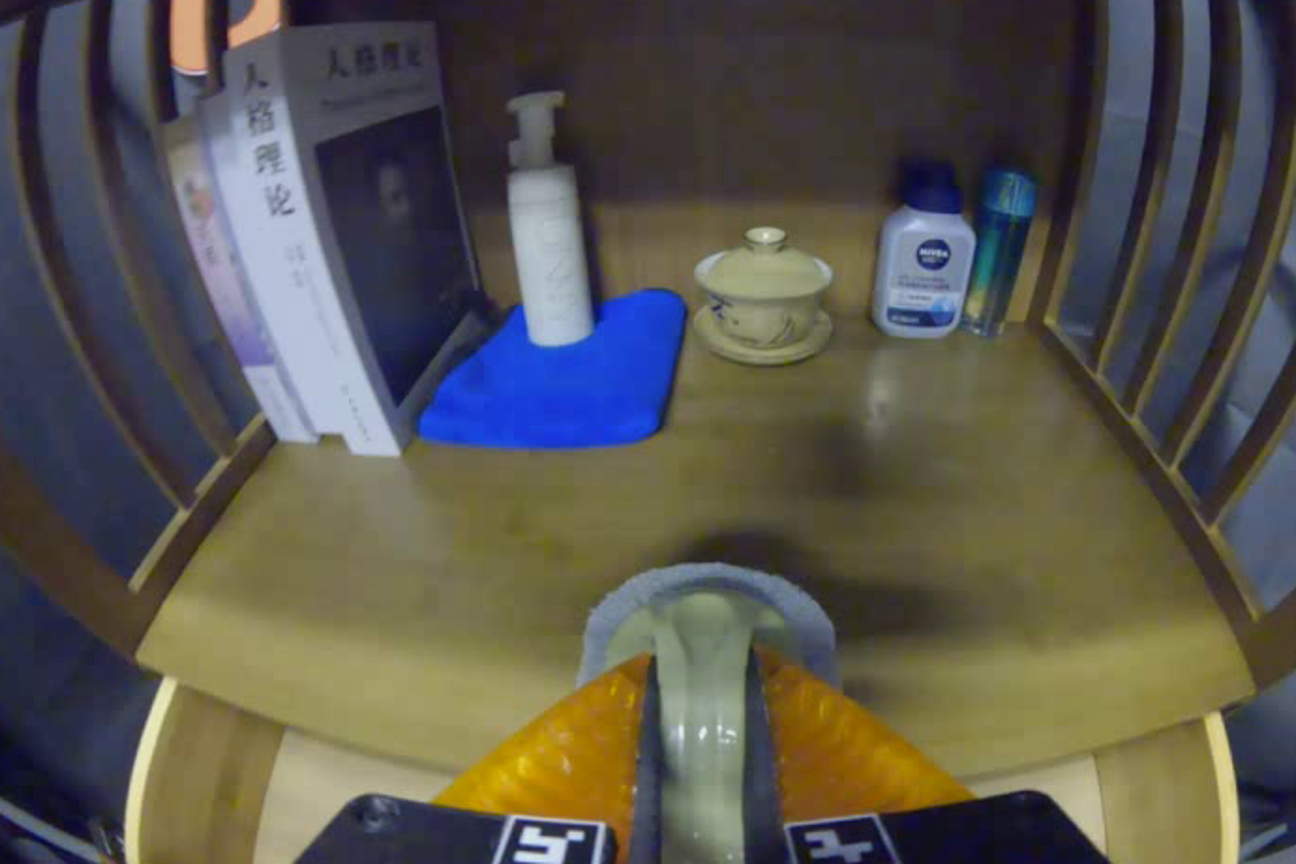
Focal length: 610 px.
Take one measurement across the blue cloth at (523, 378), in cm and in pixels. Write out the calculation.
True size ≈ 13.4 cm
Opposite edges: (437, 388), (675, 362)
Size in pixels = √((675 − 437)² + (388 − 362)²) = 239 px
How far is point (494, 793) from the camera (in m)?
0.074
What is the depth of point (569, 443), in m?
0.297
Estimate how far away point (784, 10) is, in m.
0.269
